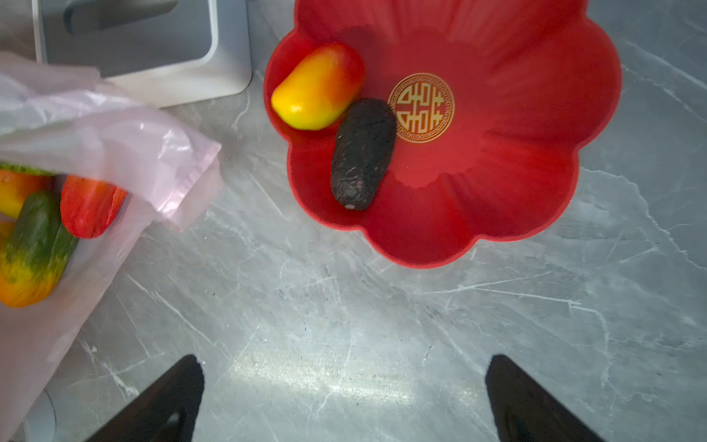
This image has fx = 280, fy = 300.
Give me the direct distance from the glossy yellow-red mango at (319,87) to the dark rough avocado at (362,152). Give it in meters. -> about 0.06 meters
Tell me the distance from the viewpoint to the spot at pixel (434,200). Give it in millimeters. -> about 250 millimeters
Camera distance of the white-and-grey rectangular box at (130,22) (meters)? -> about 0.23 meters
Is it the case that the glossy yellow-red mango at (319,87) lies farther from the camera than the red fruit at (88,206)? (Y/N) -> N
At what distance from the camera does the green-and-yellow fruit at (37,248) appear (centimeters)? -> about 28 centimeters
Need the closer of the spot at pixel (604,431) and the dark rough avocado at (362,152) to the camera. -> the dark rough avocado at (362,152)
